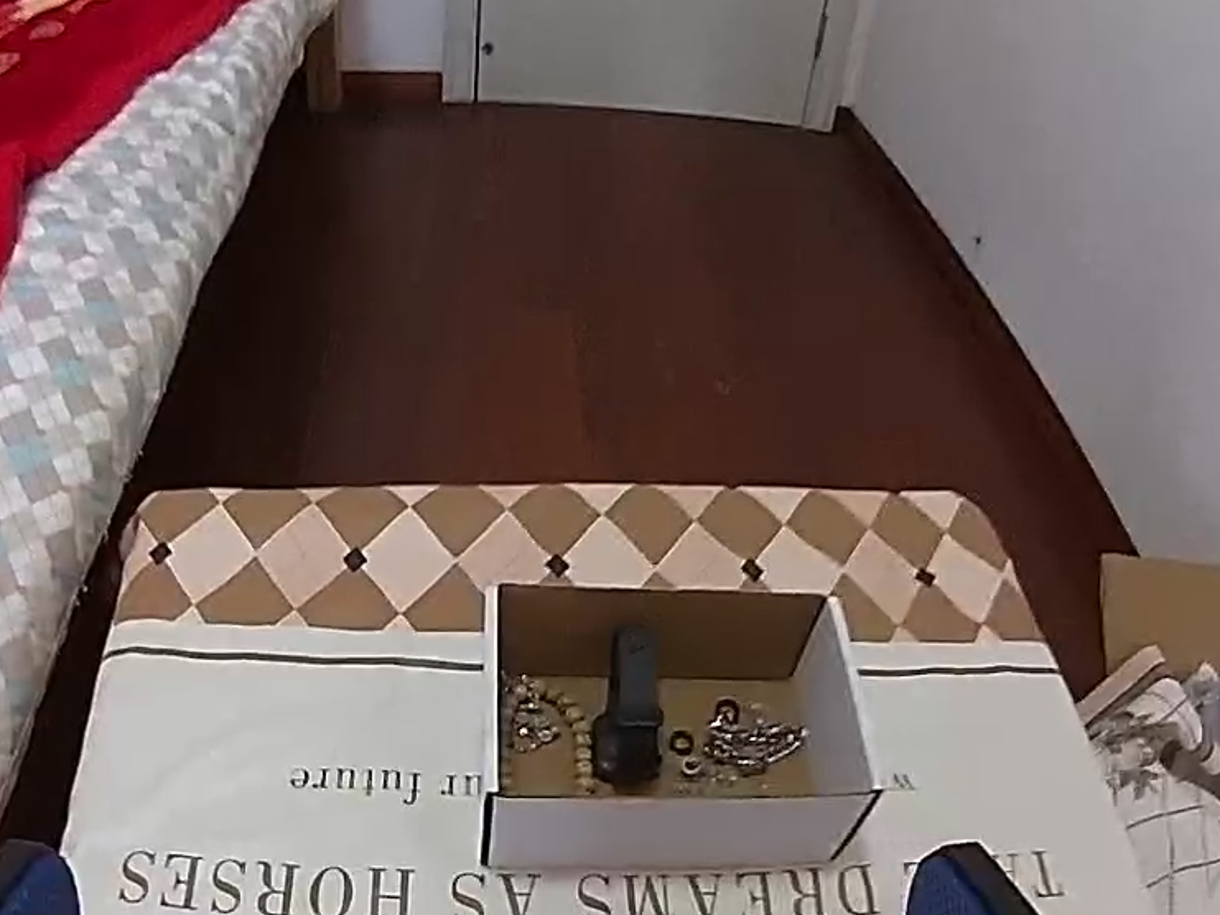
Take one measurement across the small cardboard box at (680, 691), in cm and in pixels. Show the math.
Real size ~ 14.0 cm
Edges: (680, 591), (680, 868)
Size in pixels = 868 - 591 = 277 px
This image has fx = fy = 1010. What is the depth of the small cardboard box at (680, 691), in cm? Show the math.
Distance = focal length * real size / size in pixels = 1010 * 14.0 / 277 = 51.0 cm
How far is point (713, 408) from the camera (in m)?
1.449
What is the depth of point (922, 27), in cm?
174.5
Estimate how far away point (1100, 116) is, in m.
1.188
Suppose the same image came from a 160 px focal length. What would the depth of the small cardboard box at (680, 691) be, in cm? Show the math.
Distance = focal length * real size / size in pixels = 160 * 14.0 / 277 = 8.1 cm
